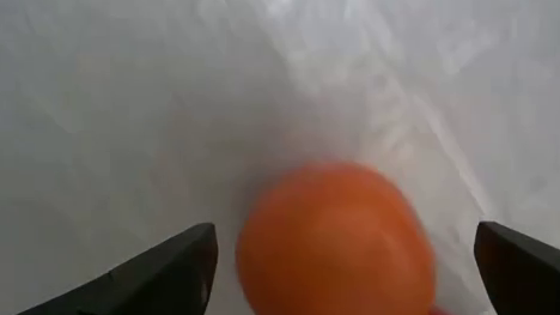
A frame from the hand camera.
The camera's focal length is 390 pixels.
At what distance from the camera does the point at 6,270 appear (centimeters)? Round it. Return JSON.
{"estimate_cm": 19}
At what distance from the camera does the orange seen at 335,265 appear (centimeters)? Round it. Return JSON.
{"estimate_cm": 13}
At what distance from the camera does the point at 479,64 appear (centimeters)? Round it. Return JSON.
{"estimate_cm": 19}
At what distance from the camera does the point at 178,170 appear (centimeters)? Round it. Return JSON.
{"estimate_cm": 19}
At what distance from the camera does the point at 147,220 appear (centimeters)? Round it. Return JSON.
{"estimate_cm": 19}
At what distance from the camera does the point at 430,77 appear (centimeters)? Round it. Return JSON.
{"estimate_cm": 19}
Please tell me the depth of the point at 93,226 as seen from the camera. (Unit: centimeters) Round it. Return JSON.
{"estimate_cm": 19}
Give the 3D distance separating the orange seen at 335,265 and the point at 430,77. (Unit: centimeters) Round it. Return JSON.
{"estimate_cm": 11}
